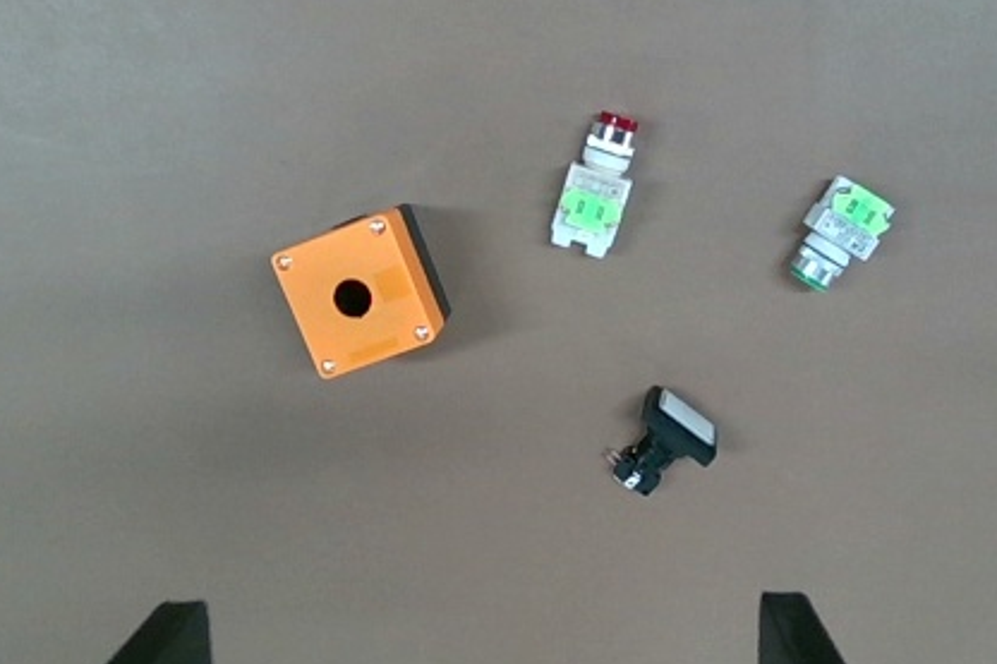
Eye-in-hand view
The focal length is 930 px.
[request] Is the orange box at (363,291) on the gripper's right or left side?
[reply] Left
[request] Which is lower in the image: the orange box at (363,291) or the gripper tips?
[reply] The gripper tips
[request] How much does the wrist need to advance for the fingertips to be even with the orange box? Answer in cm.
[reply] 36.0 cm
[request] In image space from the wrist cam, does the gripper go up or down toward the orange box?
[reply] Up
